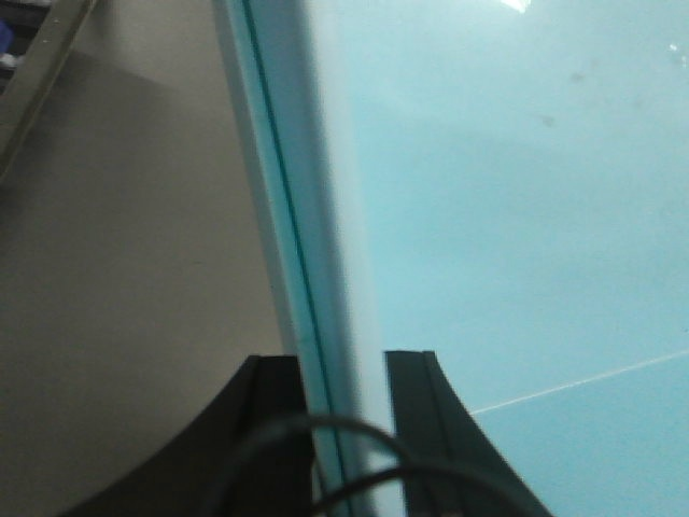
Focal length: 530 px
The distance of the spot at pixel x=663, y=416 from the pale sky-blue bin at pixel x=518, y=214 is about 106 mm.
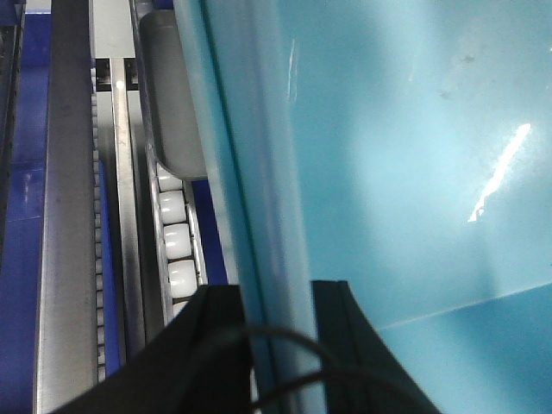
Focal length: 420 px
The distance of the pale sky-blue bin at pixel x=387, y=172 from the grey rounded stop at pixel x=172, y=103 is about 293 mm.
